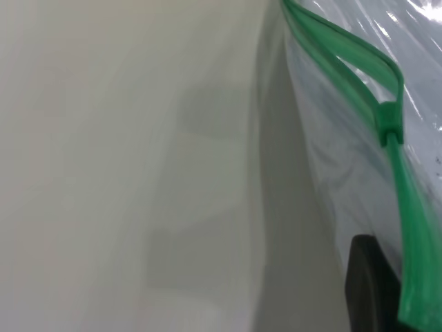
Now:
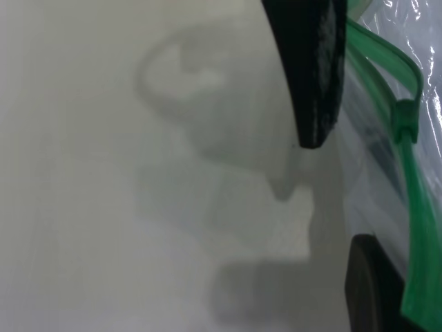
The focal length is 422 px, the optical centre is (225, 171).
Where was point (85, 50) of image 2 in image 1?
[198, 41]
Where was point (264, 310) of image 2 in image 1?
[286, 305]
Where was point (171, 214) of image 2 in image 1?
[226, 193]
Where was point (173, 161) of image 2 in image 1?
[241, 152]
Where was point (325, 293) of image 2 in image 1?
[346, 310]
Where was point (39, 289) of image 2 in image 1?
[84, 213]
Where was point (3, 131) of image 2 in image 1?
[104, 74]
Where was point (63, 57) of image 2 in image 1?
[178, 39]
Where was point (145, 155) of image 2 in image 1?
[219, 138]
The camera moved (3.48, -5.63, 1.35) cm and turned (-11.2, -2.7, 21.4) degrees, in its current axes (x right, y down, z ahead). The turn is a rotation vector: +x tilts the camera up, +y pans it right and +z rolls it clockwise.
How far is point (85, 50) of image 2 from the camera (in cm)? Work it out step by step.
Same point in image 1: (198, 41)
Lens distortion: small
Without the rotation = (198, 41) rotated by (11.2, 2.7, -21.4) degrees = (151, -36)
Parallax in y = -36 - 50 = -86 px
Pixels from centre = -36 - 171 = -207 px
Depth = (focal length × move down - pixels from centre × move ahead) / parallax = (422 × (-5.63) - (-207) × 1.35) / (-86) = (-2375.86 - (-279.45)) / (-86) = -2096.41 / (-86) = 24.4 cm
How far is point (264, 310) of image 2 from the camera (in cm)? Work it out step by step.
Same point in image 1: (286, 305)
Lens distortion: small
Without the rotation = (286, 305) rotated by (11.2, 2.7, -21.4) degrees = (332, 187)
Parallax in y = 187 - 310 = -123 px
Pixels from centre = 187 - 171 = 16 px
Depth = (focal length × move down - pixels from centre × move ahead) / parallax = (422 × (-5.63) - 16 × 1.35) / (-123) = (-2375.86 - 21.6) / (-123) = -2397.46 / (-123) = 19.5 cm
